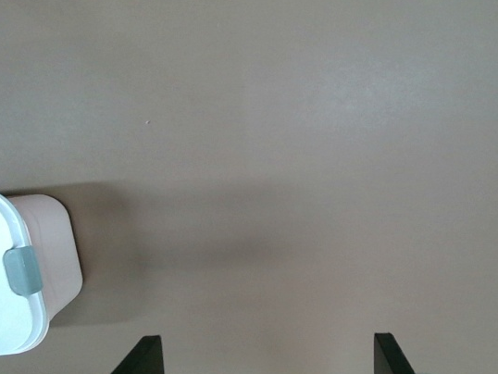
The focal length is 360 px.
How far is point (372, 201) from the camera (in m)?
0.594
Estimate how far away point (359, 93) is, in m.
0.558
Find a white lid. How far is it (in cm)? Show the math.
Pixel: (19, 310)
Opposite edges: (21, 218), (21, 352)
Apparent size = 352 - 218 = 134 px
Actual size ≈ 19.2 cm
Depth = focal length × actual size / apparent size = 360 × 19.2 / 134 = 51.6 cm
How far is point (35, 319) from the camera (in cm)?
49.4
